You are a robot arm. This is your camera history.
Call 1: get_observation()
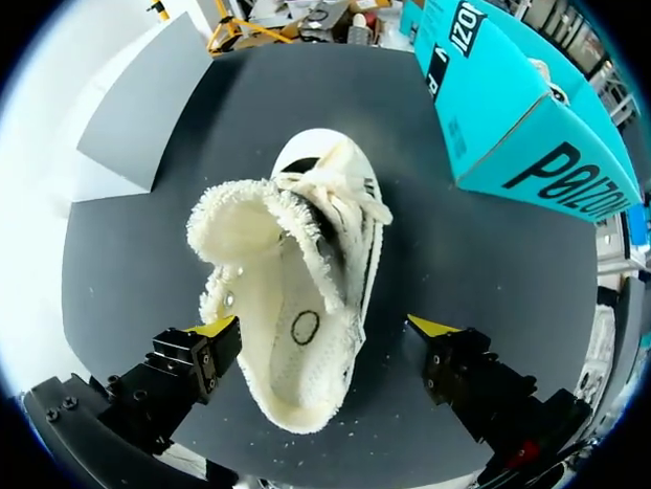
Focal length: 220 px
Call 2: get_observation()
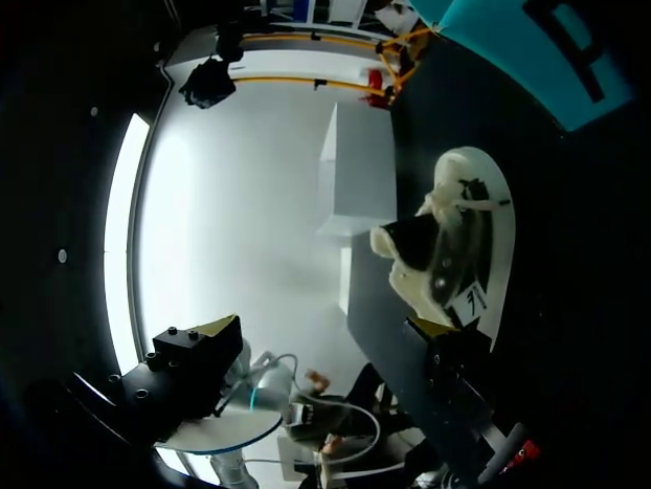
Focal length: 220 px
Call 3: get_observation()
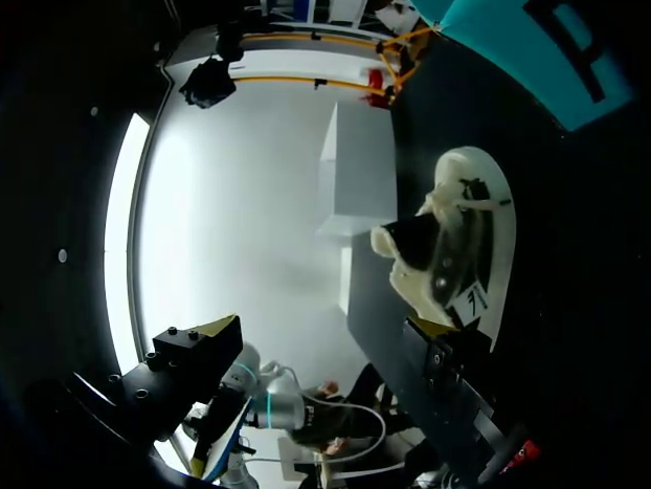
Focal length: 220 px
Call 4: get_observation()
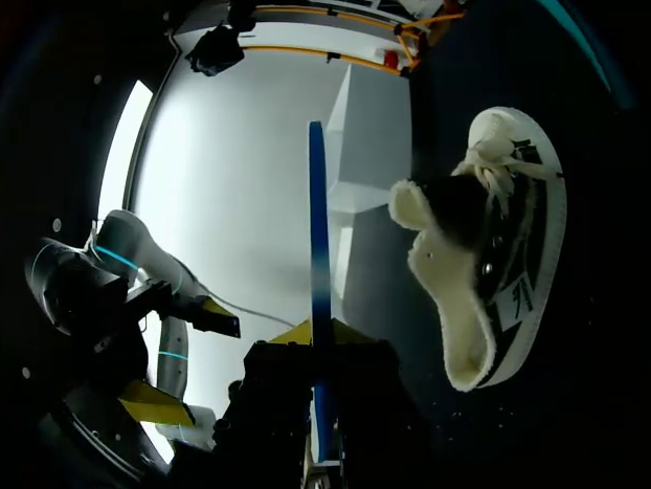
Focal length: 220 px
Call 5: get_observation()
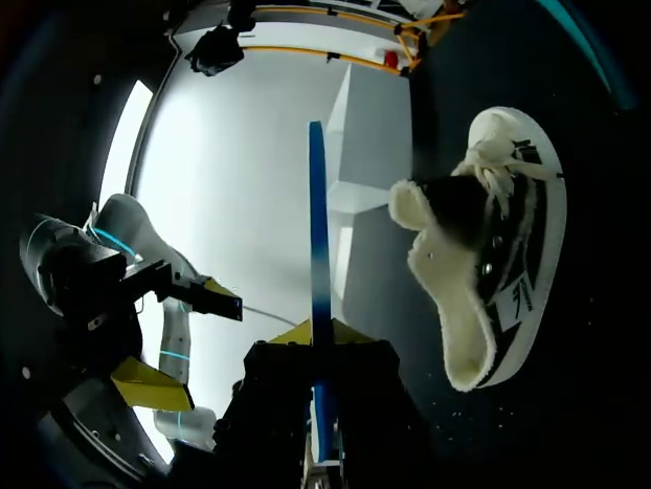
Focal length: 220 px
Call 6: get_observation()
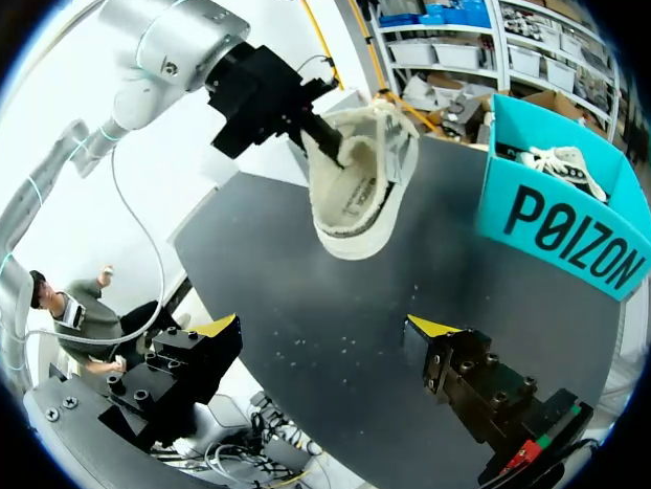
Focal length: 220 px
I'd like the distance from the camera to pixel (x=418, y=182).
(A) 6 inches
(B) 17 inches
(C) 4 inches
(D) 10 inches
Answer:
B
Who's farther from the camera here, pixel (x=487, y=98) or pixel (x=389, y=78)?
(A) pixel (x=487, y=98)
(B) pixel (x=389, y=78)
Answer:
B
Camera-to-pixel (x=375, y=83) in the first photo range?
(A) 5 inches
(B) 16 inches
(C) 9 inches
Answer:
C
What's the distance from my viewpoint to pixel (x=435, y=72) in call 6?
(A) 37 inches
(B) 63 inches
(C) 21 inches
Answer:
B
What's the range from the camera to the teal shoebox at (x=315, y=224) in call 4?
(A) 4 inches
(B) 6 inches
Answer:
A
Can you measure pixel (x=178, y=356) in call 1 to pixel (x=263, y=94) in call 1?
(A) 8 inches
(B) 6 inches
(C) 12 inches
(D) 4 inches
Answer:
C
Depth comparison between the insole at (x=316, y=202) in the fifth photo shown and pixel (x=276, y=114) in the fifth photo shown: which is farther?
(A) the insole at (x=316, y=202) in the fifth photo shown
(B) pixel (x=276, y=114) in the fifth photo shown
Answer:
B
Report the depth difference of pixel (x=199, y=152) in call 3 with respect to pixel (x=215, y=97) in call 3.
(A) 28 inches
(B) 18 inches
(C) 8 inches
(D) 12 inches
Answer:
B
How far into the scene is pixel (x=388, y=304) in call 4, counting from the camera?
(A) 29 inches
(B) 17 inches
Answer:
B
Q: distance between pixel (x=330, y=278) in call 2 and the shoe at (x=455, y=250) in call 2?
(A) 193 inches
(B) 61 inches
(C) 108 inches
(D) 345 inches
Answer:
B
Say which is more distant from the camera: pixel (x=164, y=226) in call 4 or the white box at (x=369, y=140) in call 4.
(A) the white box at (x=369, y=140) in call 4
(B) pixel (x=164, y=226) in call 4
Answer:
B
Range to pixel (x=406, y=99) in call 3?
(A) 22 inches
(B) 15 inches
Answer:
B
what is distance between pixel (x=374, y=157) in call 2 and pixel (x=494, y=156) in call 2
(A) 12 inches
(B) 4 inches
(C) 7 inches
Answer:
A
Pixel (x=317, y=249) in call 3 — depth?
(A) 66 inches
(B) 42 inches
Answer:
A
